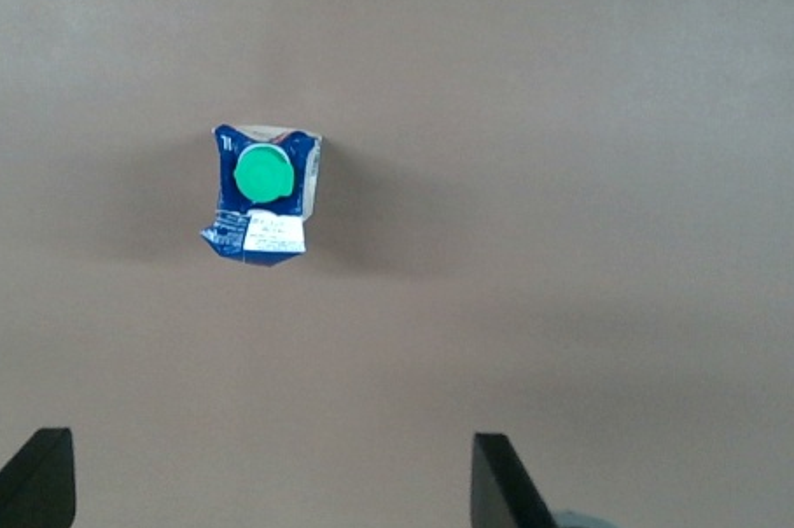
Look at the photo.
To land the fingertips on the blue carton at (268, 165), translate the gripper 0.7 inches to the left, 2.2 inches up and 9.0 inches forward.
